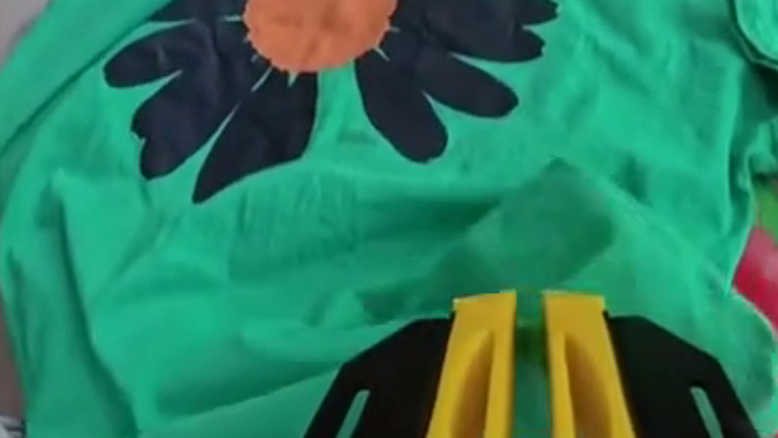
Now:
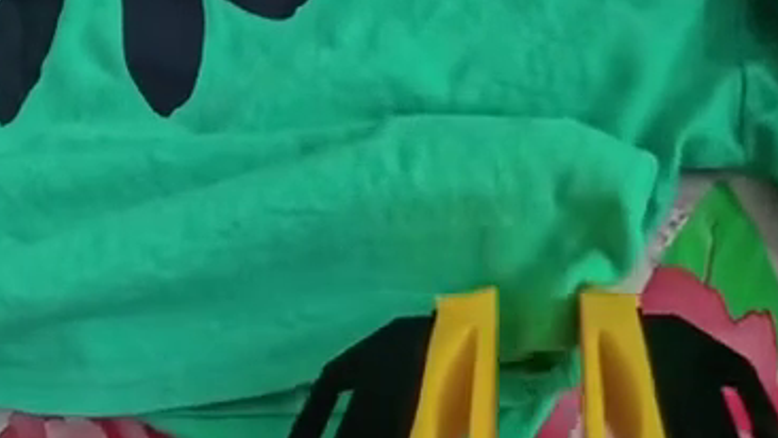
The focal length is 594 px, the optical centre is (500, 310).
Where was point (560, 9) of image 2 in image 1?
[656, 98]
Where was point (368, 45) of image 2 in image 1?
[551, 116]
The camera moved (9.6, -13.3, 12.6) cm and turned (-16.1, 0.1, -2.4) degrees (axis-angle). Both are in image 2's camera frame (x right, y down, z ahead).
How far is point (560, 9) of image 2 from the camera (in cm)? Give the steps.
Same point in image 1: (656, 98)
Lens distortion: too large to triangulate
Estimated depth ~ 22.2 cm
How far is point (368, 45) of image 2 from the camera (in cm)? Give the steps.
Same point in image 1: (551, 116)
Lens distortion: too large to triangulate
Estimated depth ~ 22.5 cm
